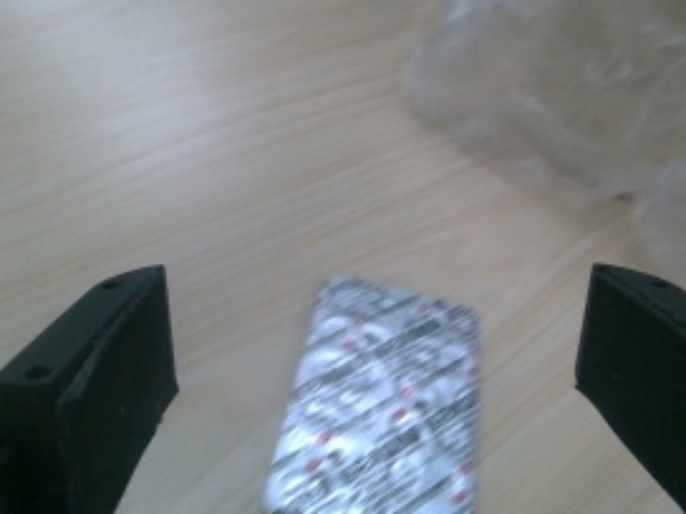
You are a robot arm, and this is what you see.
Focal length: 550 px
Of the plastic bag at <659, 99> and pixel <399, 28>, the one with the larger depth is pixel <399, 28>.
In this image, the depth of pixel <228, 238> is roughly 21.3 centimeters.
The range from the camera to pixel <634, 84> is 21.4 centimeters.
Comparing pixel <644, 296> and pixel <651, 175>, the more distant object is pixel <651, 175>.
